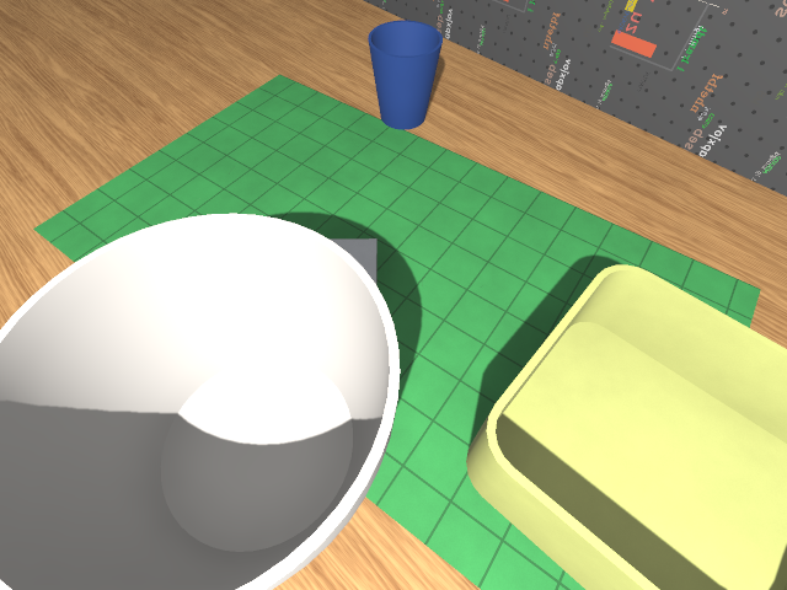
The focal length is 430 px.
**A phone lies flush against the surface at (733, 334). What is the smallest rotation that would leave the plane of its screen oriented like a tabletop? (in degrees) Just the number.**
89

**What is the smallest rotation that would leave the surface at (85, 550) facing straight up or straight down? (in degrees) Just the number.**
80

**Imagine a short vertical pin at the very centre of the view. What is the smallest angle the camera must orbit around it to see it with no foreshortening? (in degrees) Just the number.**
56

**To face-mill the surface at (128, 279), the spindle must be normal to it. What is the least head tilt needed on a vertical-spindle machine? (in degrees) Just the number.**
85

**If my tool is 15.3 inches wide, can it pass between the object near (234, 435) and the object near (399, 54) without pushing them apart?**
No.

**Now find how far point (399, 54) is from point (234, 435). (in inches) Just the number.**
16.3

